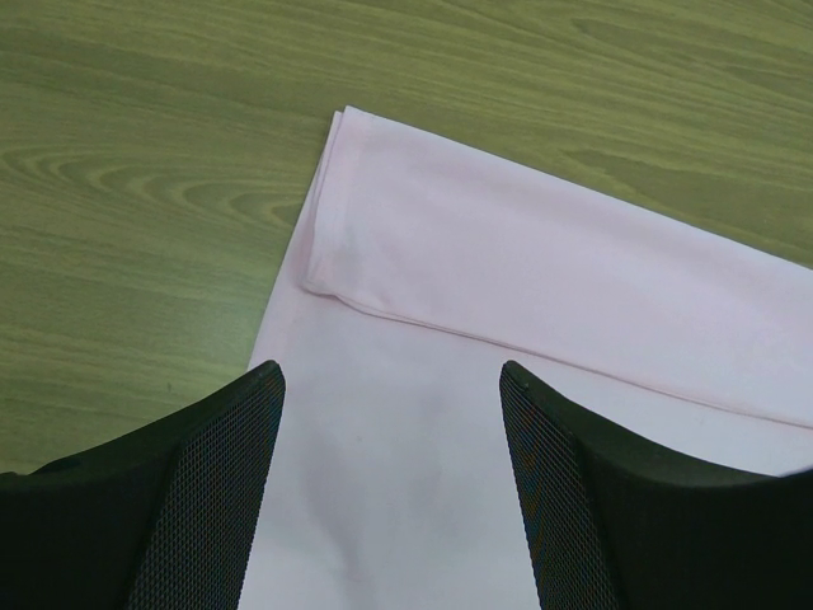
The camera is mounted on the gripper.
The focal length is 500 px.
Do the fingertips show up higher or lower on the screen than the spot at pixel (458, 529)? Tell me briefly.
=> In the image, the fingertips appear higher than the spot at pixel (458, 529).
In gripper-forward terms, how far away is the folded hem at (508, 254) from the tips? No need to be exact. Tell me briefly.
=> 13 cm in the pointing direction.
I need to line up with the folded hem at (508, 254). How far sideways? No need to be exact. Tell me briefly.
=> 7 cm right to line up with the folded hem at (508, 254).
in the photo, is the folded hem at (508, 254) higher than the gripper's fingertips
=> Yes.
